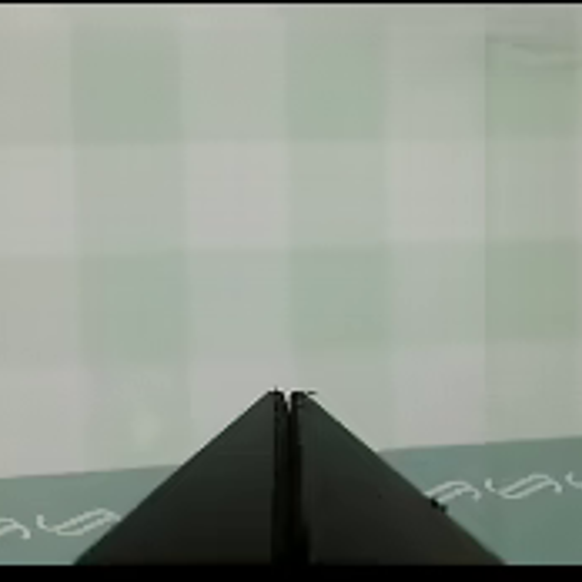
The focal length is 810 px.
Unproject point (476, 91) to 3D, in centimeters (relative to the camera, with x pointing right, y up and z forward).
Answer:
(7.3, 7.8, 31.4)

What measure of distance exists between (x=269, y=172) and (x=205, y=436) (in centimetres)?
10.3

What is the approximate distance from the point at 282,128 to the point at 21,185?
9.8 cm

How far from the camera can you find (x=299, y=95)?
0.30 metres

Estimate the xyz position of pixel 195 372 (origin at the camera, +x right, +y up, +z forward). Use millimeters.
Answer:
(-36, -31, 303)

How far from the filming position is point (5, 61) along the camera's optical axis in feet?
0.95

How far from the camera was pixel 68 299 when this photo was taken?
29.6cm

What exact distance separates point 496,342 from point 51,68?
7.82 inches

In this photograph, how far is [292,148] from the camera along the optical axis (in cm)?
30.6

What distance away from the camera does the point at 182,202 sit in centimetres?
30.0

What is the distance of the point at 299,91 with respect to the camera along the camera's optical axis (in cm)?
30.5

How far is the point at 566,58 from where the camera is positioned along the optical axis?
12.54 inches

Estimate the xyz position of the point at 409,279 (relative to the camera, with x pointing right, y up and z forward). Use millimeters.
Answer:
(46, 5, 314)

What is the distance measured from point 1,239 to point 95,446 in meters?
0.08

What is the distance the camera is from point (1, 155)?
29.1 centimetres

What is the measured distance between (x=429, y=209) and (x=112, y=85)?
0.13 meters

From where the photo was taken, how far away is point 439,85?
312 millimetres

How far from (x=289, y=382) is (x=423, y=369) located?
5.3cm
